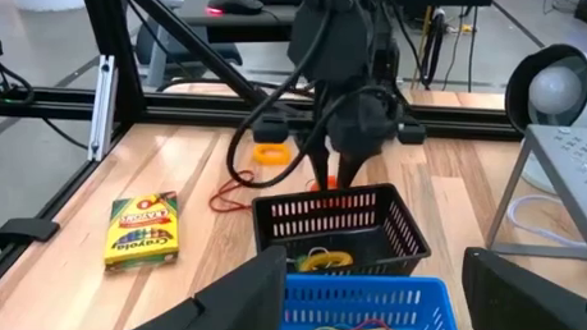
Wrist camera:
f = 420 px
The yellow-and-green crayon box @ (143, 229) is how far from the camera?
0.449m.
how wide is the yellow-and-green crayon box @ (143, 229), more than 0.04m?
Yep.
Depth-wise, the black basket @ (353, 220) or the blue basket @ (328, 299): which comes first?
The blue basket.
